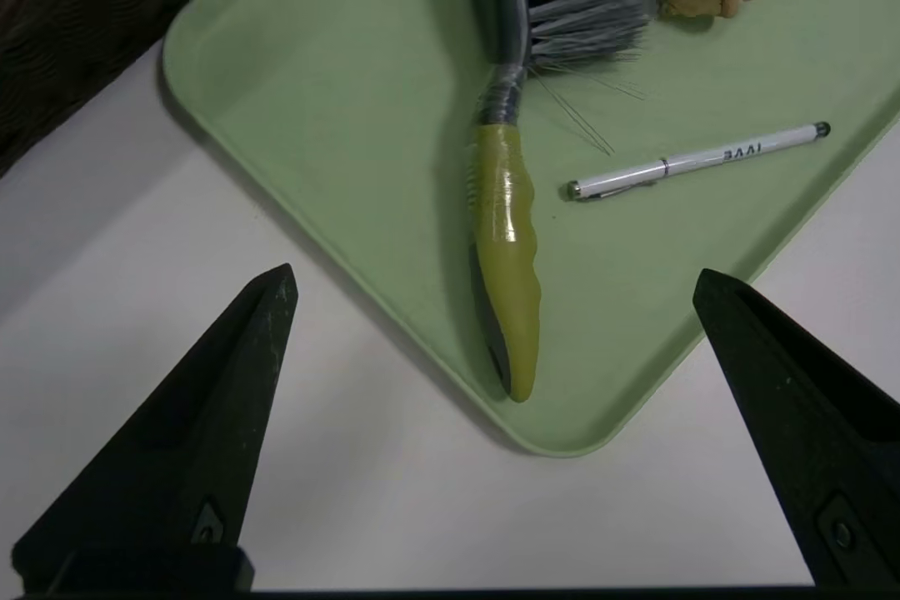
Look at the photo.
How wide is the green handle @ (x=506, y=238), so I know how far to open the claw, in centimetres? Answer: 2.3
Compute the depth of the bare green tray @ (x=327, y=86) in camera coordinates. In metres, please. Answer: 0.248
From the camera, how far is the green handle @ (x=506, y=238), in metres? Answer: 0.222
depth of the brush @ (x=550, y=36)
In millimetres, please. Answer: 235
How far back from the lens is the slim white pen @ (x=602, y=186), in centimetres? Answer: 25.0
